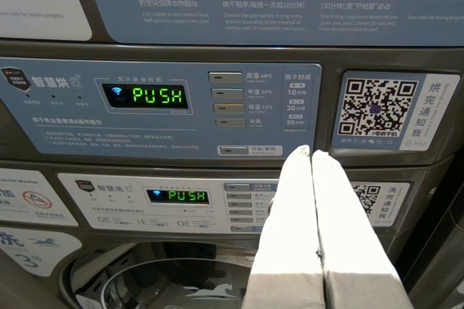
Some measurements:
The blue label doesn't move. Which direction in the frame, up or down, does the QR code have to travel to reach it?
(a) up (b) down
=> (a)
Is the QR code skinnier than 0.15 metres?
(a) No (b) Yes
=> (b)
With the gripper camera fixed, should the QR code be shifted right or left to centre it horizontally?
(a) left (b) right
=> (a)
